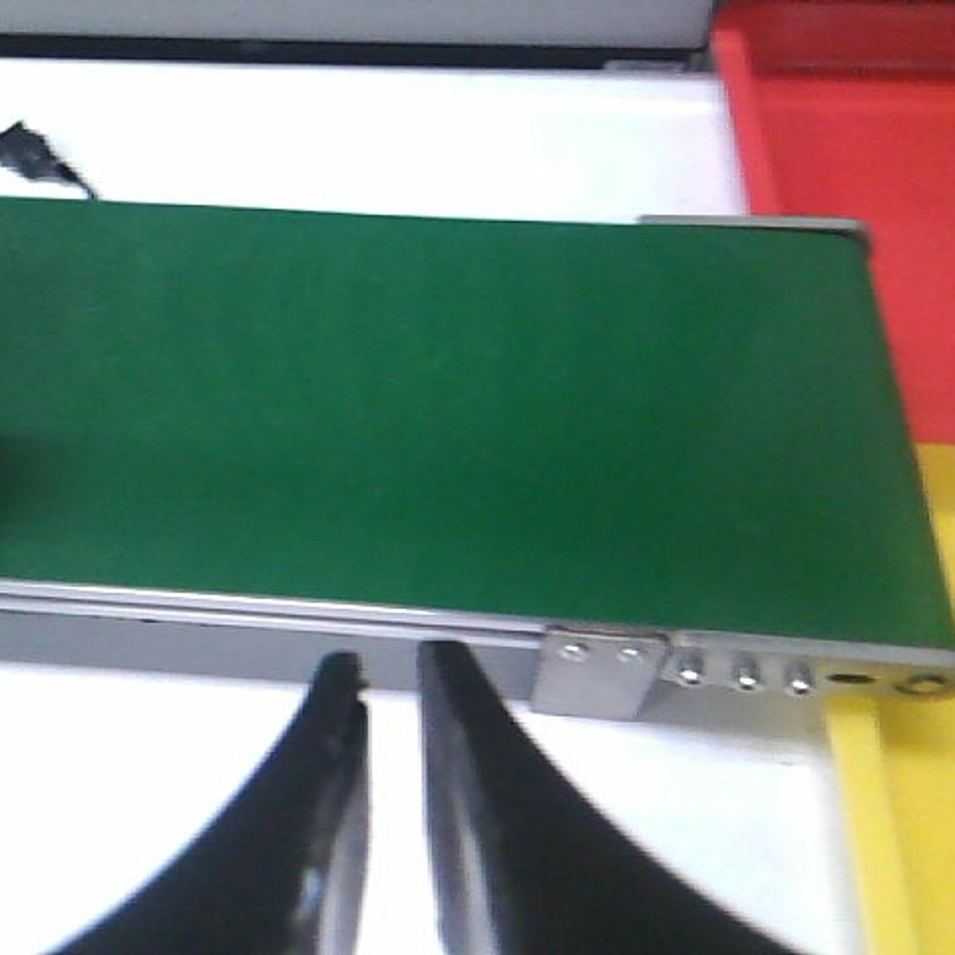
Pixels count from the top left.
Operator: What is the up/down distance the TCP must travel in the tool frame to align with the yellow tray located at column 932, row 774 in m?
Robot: 0.131 meters down.
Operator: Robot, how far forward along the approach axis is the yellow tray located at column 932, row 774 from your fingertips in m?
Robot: 0.157 meters.
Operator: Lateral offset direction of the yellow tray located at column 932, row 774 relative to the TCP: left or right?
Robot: Right.
